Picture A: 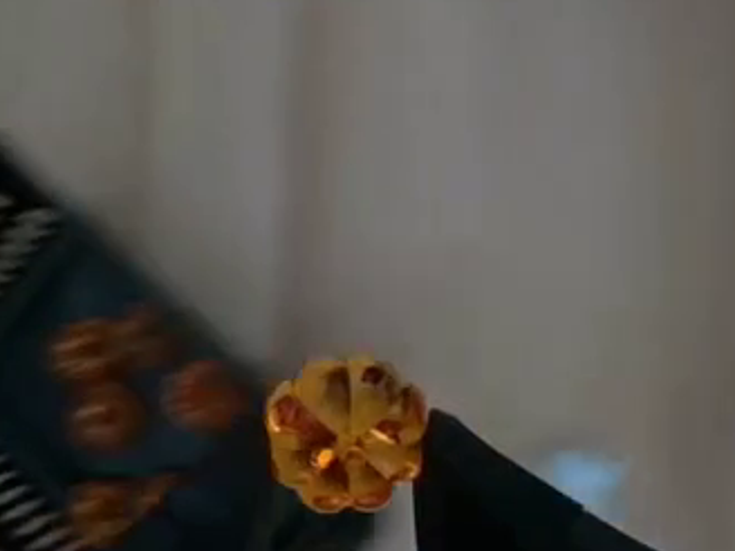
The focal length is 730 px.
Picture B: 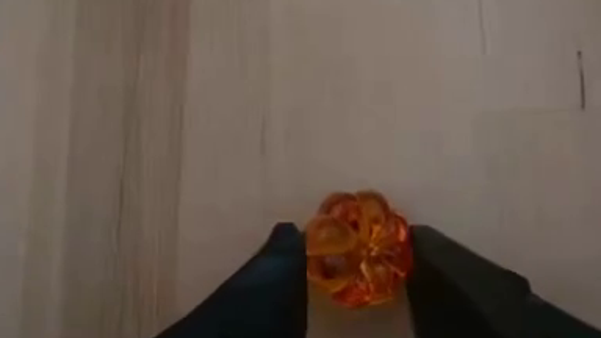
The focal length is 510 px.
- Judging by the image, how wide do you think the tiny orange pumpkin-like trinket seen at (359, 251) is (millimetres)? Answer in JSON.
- {"result_mm": 19}
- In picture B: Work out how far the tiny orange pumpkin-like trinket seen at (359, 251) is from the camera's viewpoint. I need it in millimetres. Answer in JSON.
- {"result_mm": 93}
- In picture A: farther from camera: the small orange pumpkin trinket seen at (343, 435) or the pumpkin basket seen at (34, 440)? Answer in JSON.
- {"result": "pumpkin basket"}
